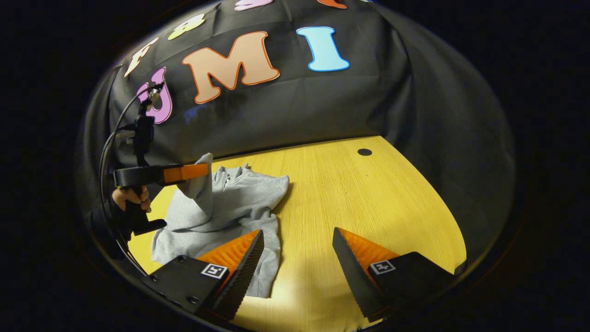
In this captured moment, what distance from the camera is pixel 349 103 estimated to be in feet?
1.755

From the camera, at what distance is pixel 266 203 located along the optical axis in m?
0.333

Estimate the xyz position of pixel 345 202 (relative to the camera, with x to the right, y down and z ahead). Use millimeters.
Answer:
(124, 91, 347)

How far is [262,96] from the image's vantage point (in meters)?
0.519

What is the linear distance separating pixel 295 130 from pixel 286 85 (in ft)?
0.738

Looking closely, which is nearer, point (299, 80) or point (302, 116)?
point (299, 80)

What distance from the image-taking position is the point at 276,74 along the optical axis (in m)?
0.465

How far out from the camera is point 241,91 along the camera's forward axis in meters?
0.499

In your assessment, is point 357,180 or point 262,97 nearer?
point 357,180

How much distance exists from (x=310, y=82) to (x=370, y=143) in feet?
1.270

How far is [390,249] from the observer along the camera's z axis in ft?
0.681

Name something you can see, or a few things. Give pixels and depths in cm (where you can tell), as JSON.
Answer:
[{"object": "grey sweatshirt", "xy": [230, 208], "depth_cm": 35.4}, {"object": "yellow wooden table", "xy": [368, 203], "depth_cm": 32.5}, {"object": "cable", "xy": [113, 133]}]

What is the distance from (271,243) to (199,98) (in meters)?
0.676

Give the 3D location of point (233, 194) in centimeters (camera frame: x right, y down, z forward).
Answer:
(-19.2, 8.6, 42.5)

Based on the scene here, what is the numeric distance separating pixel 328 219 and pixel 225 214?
253 millimetres

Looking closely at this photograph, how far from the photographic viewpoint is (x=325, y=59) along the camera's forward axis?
16.85 inches

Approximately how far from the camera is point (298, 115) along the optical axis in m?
0.575

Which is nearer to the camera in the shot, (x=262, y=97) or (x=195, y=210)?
(x=195, y=210)
